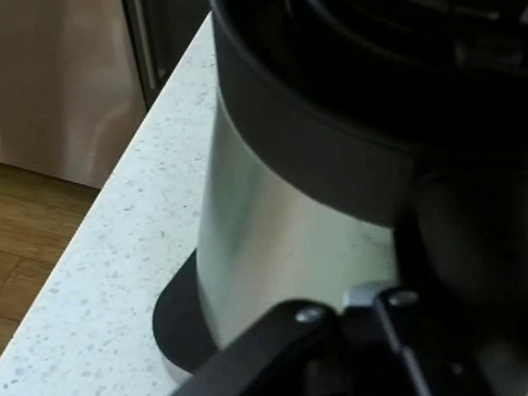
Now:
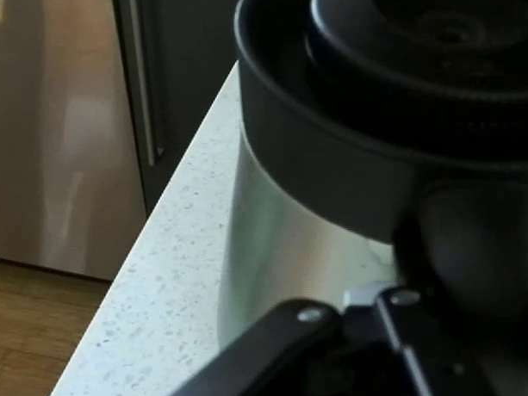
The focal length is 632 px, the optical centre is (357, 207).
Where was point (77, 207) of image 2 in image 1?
[83, 123]
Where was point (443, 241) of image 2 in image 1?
moved
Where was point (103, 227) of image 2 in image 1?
[110, 144]
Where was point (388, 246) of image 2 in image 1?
moved
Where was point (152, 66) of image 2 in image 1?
out of view
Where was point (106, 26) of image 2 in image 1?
out of view
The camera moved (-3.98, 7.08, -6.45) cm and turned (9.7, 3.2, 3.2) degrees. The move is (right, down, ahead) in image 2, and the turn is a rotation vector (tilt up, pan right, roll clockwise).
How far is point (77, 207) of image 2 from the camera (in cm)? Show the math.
In image 1: (83, 123)
Lens distortion: small
Corrected for the turn = (83, 123) rotated by (-9.7, -3.2, -3.2) degrees = (40, 246)
Shift in y = 246 - 207 = 39 px
Pixels from centre = 246 - 207 = 39 px
Depth = (focal length × move down - pixels from centre × move ahead) / shift = (632 × 7.08 - 39 × (-6.45)) / 39 = (4474.56 - (-251.55)) / 39 = 4726.11 / 39 = 121.2 cm
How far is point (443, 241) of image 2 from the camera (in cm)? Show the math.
In image 1: it moved, so can't triangulate
Depth ≈ 13.5 cm
